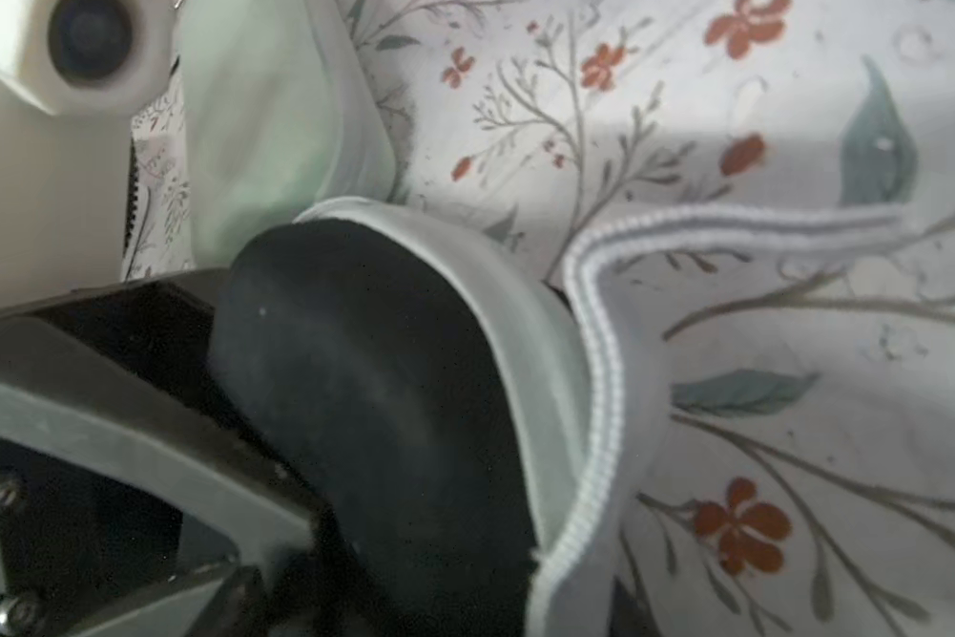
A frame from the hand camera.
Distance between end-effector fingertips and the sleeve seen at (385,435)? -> 1.1 inches
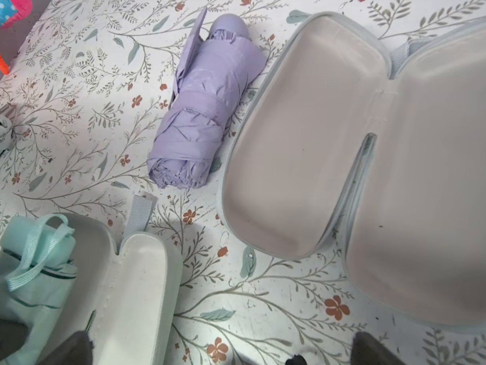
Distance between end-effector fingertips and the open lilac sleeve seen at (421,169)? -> 7.1 inches
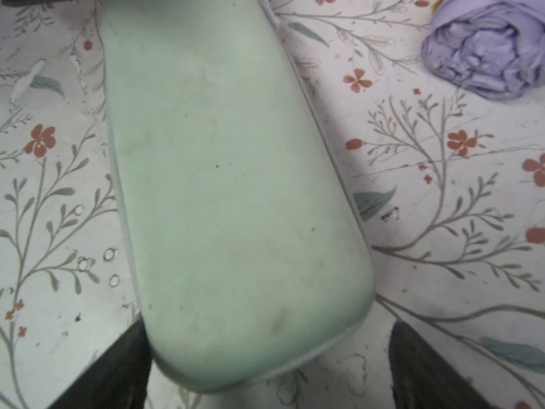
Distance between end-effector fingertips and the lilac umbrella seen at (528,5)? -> 5.9 inches
